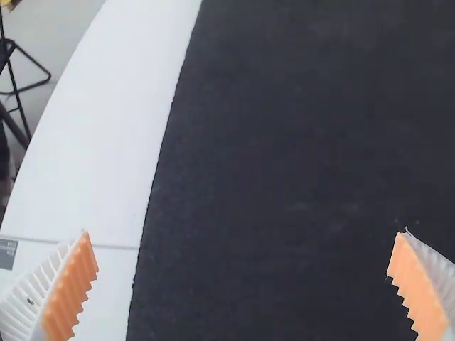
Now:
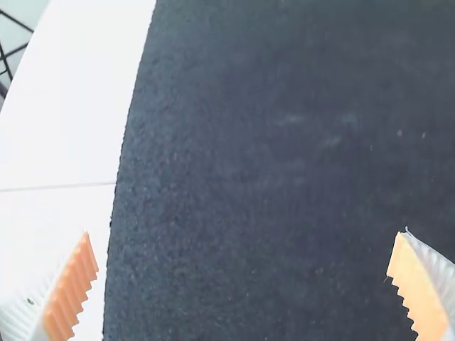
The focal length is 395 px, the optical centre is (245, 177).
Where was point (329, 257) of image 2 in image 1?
[326, 327]
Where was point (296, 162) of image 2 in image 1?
[302, 244]
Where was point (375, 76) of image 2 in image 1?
[378, 166]
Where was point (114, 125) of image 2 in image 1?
[137, 194]
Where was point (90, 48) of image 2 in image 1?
[114, 113]
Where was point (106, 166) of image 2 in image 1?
[128, 232]
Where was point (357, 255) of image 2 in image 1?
[351, 326]
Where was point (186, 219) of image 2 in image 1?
[203, 288]
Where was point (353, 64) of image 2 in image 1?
[359, 154]
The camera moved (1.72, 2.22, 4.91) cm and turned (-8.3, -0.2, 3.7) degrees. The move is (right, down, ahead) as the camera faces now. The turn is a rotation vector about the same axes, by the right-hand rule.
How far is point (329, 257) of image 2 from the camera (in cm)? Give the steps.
Match in image 1: (326, 327)
Lens distortion: too large to triangulate
Depth by eye ≈ 32.4 cm
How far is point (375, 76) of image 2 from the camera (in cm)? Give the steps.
Match in image 1: (378, 166)
Lens distortion: too large to triangulate
Depth by eye ≈ 39.4 cm
